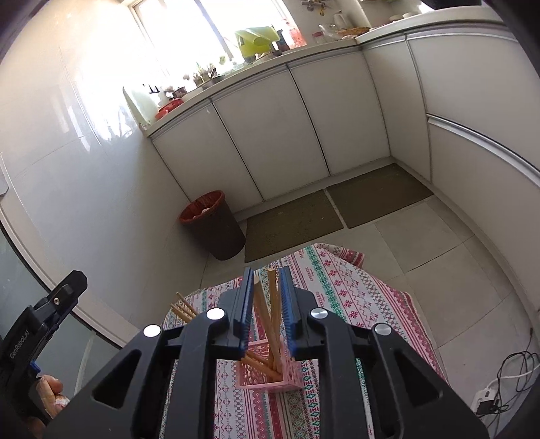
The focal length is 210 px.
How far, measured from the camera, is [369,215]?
88.1 centimetres

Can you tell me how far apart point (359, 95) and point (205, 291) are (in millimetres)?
1102

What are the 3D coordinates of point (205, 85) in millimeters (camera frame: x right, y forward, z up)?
(-391, 1075, 876)

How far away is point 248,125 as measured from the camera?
94.8cm

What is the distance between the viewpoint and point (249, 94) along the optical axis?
2.804 ft

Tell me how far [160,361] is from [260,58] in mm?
1582

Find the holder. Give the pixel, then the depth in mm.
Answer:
(270, 373), 262 mm

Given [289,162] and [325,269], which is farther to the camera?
[289,162]

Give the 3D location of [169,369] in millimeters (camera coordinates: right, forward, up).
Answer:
(-38, 61, -58)

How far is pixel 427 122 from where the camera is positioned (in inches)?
21.84

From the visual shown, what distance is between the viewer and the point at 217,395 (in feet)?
0.995

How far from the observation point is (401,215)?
78.9cm

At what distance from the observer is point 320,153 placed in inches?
41.05

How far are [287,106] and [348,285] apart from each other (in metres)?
0.854

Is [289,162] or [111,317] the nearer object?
[111,317]

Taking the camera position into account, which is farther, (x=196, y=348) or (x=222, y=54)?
(x=222, y=54)

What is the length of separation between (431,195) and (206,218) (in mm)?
1098

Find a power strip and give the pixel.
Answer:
(484, 396)

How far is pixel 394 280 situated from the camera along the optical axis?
598 millimetres
